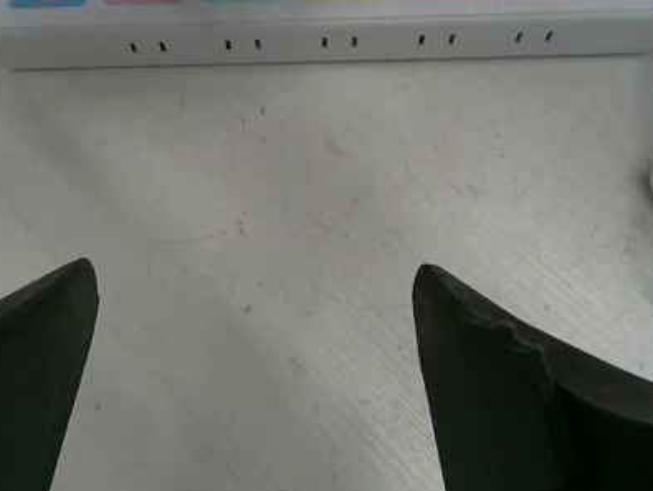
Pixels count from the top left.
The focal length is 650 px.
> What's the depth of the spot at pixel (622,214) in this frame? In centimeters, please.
27.2 cm
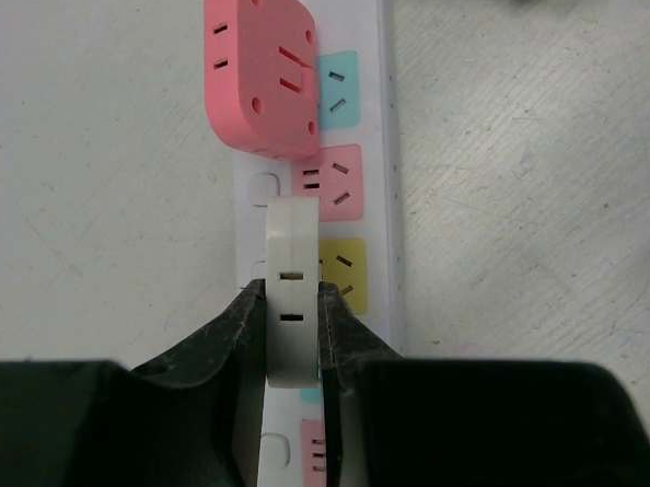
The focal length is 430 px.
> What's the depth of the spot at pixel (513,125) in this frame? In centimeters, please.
20.0 cm
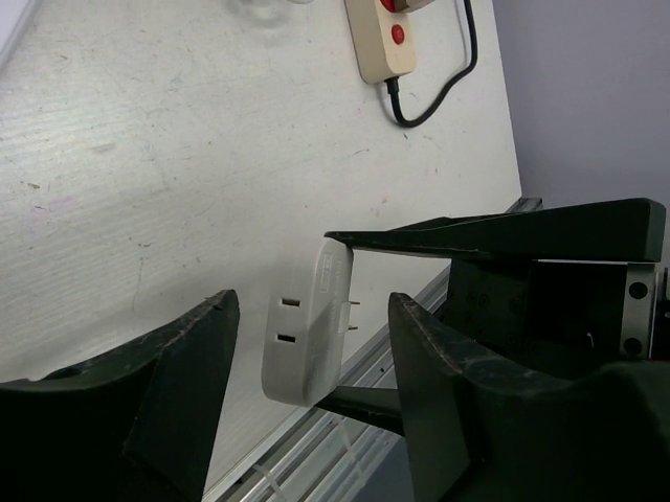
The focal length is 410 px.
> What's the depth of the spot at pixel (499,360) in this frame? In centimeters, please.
8.5 cm
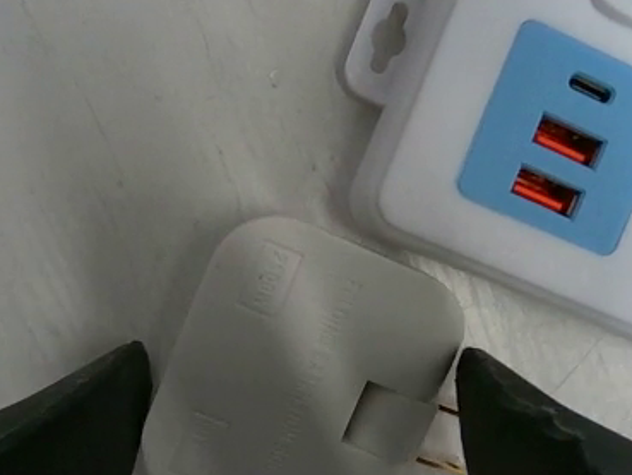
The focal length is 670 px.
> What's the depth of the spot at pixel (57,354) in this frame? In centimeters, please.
14.9 cm
